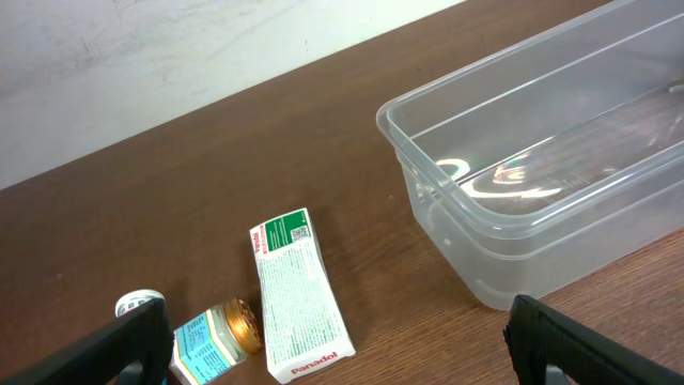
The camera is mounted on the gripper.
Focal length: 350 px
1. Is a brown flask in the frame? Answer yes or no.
No
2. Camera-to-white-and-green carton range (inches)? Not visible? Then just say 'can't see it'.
The white-and-green carton sits about 9.0 in away.
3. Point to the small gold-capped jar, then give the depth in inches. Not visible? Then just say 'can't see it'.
217,332, 8.2 in
